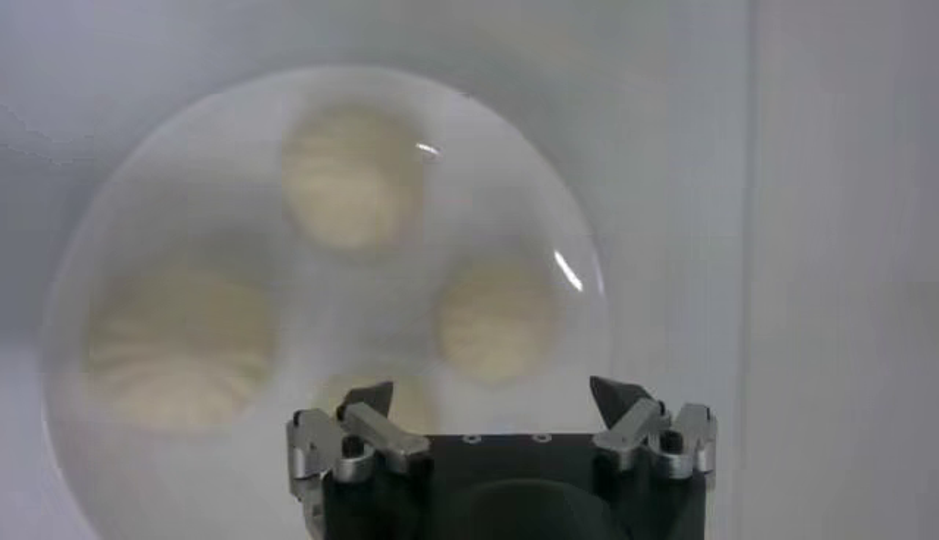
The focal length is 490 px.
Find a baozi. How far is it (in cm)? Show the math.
Location: (496, 322)
Edge pixels: (436, 332), (556, 309)
Apparent span = sqrt((556 - 436)^2 + (332 - 309)^2) = 122 px
Actual span ≈ 8.6 cm
Distance from the camera = focal length * actual span / apparent span = 490 * 8.6 / 122 = 34.5 cm
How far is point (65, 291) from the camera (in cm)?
21.8
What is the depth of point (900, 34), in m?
0.547
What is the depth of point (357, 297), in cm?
29.0
